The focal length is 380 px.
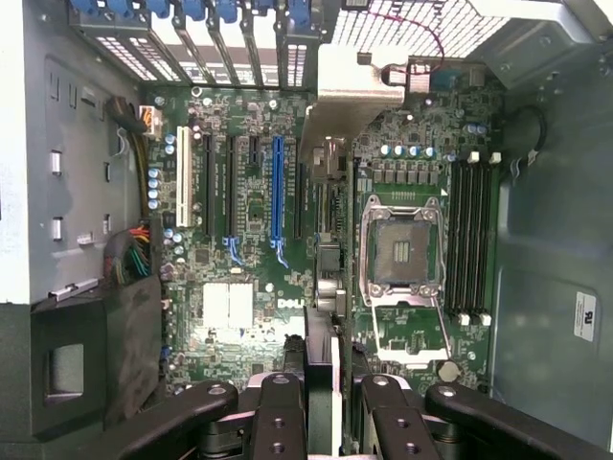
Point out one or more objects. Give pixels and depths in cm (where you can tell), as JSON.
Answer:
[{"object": "gpu", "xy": [324, 278]}, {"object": "motherboard", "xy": [238, 306], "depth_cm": 34.1}, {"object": "bare CPU socket", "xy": [403, 244], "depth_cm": 34.9}]

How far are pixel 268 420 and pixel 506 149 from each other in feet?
1.115

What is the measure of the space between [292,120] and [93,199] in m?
0.175

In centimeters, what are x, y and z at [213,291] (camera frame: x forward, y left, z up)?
(34.0, 8.3, -5.2)

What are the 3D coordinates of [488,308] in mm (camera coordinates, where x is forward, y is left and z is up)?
(355, -173, -70)

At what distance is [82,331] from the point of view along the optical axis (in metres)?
0.217

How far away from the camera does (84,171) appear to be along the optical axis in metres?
0.248

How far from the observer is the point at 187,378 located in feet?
1.145

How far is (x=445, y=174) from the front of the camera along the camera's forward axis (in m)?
0.348

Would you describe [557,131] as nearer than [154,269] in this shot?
Yes

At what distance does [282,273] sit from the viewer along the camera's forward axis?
0.346 metres

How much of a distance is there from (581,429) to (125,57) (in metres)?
0.397

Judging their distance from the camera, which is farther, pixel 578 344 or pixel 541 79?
pixel 541 79

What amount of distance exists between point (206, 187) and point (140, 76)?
0.104 meters

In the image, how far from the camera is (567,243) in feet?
0.858

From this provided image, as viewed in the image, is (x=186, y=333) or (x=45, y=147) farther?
(x=186, y=333)

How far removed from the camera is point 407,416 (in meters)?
0.085

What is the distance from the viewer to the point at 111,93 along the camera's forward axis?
0.280 metres
